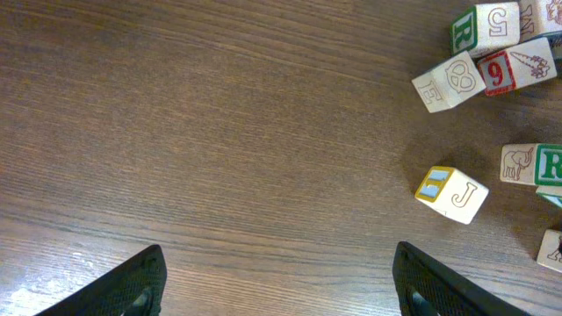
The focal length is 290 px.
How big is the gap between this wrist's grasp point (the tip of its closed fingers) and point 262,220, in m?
0.136

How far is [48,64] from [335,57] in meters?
0.228

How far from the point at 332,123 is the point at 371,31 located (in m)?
0.081

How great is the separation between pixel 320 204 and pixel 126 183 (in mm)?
155

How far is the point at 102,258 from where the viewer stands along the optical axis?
0.744ft

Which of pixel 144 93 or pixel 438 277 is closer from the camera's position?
pixel 438 277

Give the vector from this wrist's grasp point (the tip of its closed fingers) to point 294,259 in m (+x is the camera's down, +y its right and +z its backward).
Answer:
(0.048, 0.011, -0.136)

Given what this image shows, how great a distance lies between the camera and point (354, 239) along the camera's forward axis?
232mm

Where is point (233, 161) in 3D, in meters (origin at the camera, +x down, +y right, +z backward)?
(0.002, -0.039, -0.228)

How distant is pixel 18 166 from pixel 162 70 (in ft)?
0.450

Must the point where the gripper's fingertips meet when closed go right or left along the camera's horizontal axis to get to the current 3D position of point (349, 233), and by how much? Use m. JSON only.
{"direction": "right", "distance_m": 0.056}

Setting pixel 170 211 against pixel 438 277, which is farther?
pixel 170 211

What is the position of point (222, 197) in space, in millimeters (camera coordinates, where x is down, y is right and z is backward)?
(31, -47, -228)

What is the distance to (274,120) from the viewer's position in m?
0.228

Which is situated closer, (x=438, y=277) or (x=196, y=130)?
(x=438, y=277)

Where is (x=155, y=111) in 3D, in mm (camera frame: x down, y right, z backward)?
(-38, -100, -226)

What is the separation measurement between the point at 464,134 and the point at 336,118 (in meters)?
0.107

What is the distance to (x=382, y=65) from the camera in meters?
0.229

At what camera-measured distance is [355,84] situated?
229 millimetres

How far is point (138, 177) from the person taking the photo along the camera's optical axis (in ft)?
0.743

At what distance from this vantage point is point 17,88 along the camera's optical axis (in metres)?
0.223

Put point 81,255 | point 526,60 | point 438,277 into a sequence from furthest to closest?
1. point 81,255
2. point 526,60
3. point 438,277

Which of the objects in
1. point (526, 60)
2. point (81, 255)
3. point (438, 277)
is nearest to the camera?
point (438, 277)

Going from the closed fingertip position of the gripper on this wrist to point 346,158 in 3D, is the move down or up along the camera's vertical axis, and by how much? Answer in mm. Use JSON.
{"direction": "up", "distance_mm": 34}

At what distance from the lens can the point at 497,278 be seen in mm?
236

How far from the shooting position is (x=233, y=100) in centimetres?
22.7
